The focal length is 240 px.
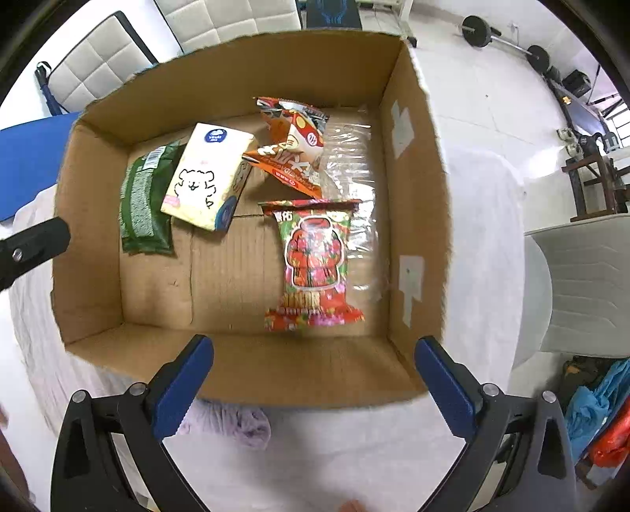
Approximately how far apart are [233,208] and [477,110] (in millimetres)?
323

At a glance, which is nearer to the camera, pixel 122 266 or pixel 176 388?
pixel 176 388

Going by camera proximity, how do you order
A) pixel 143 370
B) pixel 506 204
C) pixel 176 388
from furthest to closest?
pixel 506 204
pixel 143 370
pixel 176 388

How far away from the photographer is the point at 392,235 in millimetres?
204

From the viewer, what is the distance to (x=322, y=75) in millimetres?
160

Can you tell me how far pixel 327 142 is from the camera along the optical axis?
0.211 m

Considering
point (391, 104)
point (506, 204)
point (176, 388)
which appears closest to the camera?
point (176, 388)

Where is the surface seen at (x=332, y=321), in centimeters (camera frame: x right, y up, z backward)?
(1.4, -4.3, -18.8)

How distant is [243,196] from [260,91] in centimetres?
10.5

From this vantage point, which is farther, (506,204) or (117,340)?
(506,204)

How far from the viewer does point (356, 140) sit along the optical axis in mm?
209

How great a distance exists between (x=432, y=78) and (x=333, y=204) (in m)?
0.240

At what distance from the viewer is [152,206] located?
0.609 ft

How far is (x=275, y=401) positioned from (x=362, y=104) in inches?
10.28

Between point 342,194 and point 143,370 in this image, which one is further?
point 342,194

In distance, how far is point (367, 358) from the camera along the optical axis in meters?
0.171

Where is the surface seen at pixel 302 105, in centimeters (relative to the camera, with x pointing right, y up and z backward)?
(-1.0, 14.3, -18.1)

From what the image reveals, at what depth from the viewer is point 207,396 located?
122 mm

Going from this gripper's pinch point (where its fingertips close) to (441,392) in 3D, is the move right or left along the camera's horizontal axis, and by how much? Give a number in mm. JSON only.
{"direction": "right", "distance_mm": 47}

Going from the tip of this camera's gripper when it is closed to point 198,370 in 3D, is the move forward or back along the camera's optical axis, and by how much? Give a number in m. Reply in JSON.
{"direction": "back", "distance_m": 0.044}

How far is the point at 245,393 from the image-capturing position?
12.9 centimetres

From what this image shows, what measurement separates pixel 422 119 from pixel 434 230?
73 millimetres

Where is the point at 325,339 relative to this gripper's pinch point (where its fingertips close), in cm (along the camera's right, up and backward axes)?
(0.9, -2.9, -8.5)

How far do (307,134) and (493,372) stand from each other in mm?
316

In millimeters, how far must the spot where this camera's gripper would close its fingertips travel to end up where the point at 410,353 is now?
77

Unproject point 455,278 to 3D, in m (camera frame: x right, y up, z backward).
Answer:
(0.139, -0.012, -0.211)

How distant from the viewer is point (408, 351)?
0.523ft
